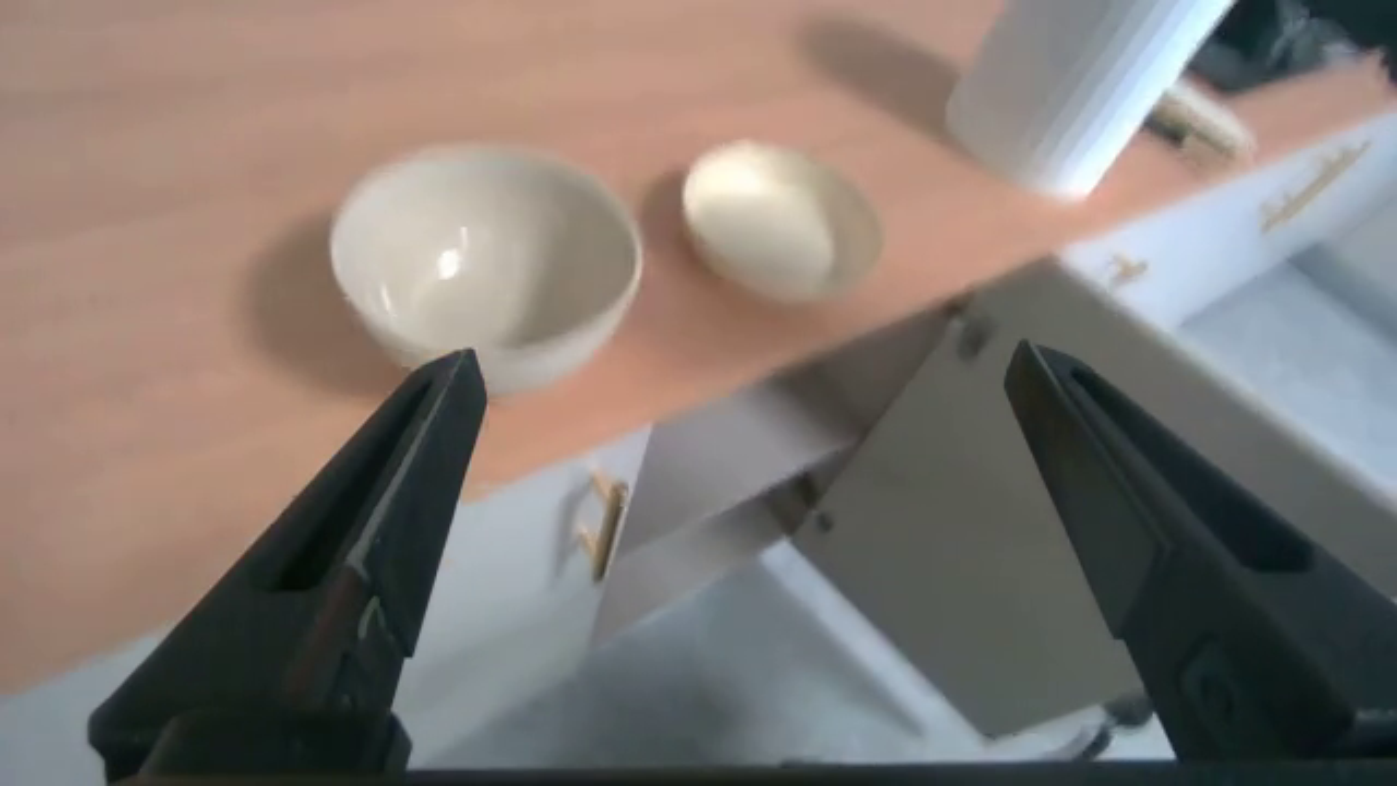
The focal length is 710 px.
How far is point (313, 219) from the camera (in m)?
0.405
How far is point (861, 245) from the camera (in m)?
0.502
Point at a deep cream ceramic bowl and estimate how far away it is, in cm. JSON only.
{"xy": [483, 239], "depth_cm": 40.1}
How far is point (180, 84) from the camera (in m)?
0.433
